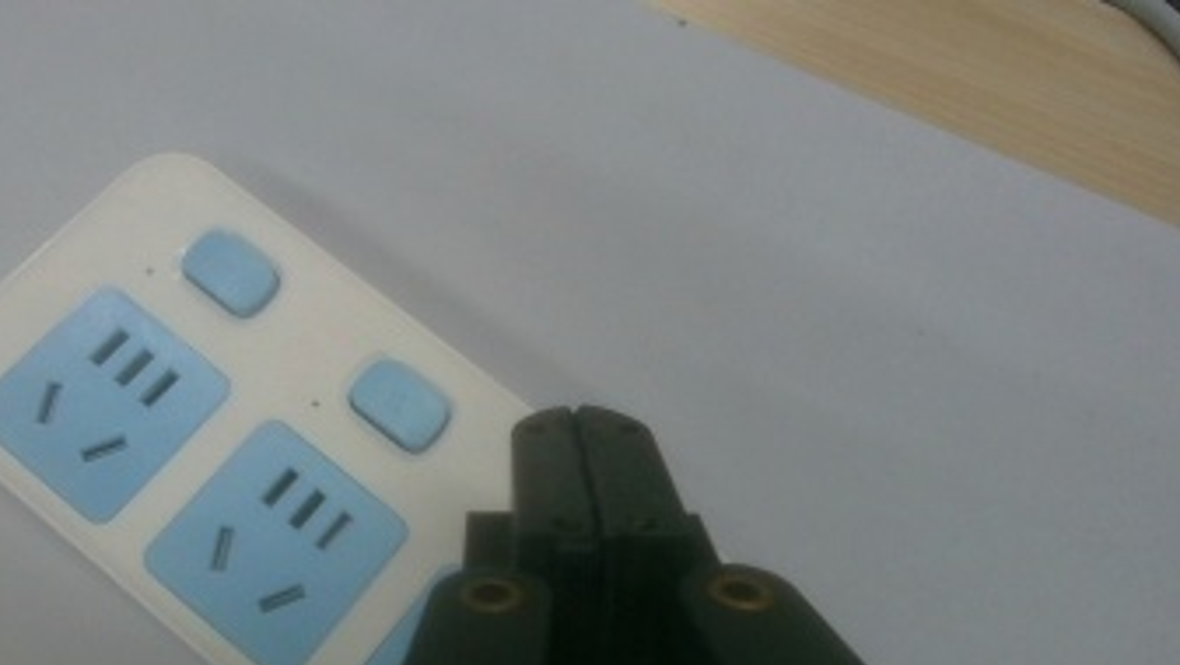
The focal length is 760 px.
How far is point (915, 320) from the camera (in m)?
0.189
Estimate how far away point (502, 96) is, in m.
0.197
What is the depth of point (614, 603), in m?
0.082
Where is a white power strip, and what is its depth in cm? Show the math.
Pixel: (246, 432)
Opposite edges: (112, 574), (344, 271)
Apparent size = √((344 − 112)² + (574 − 271)²) = 382 px
Physical size ≈ 6.8 cm
Distance from the camera = focal length × physical size / apparent size = 760 × 6.8 / 382 = 13.5 cm
